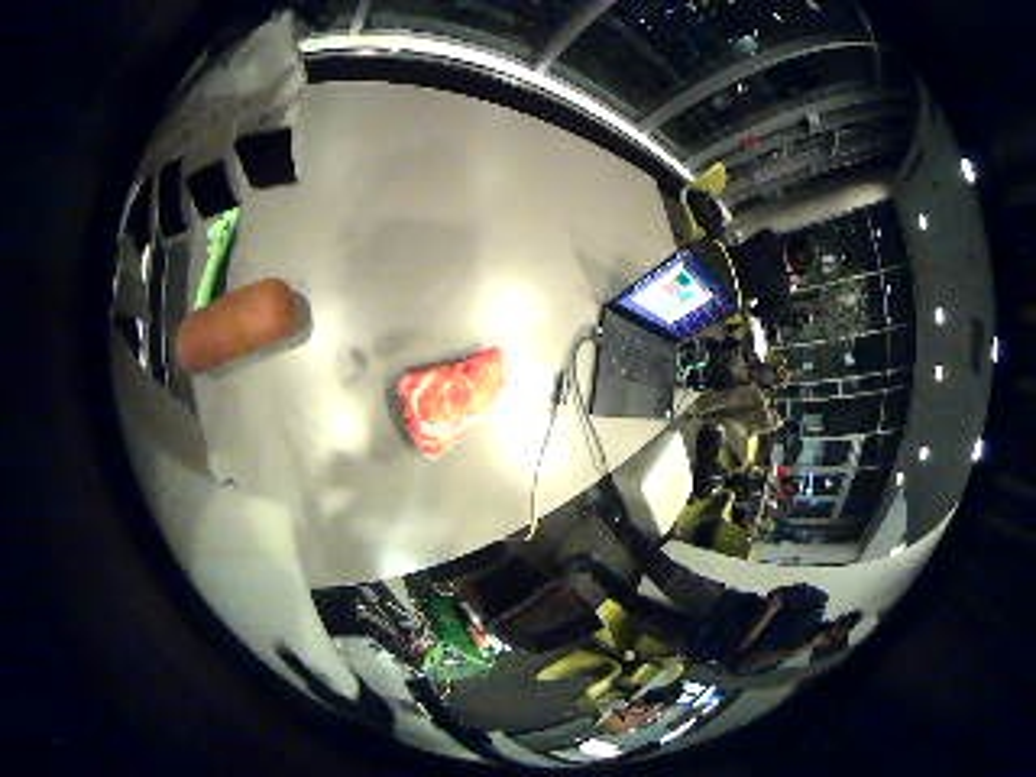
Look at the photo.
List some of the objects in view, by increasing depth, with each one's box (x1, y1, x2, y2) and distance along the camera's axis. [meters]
1. black laptop: [589, 243, 735, 418], 0.648 m
2. yellow chair: [693, 162, 728, 197], 1.620 m
3. yellow chair: [670, 489, 735, 544], 1.707 m
4. yellow chair: [719, 431, 761, 473], 2.191 m

